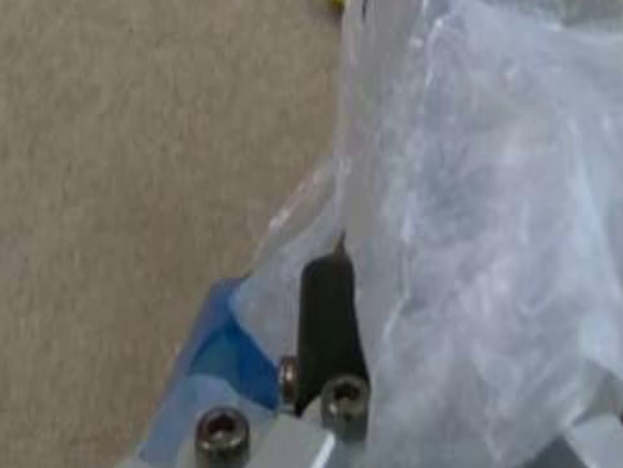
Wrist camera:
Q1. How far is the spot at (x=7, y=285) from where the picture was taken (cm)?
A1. 34.7cm

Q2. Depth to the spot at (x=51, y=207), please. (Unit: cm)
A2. 36.5cm

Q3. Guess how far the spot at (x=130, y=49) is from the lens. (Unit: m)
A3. 0.407m

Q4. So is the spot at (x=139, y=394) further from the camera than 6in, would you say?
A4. yes

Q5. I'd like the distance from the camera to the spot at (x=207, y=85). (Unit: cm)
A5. 40.7cm

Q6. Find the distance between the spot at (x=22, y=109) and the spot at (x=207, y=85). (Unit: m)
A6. 0.112m

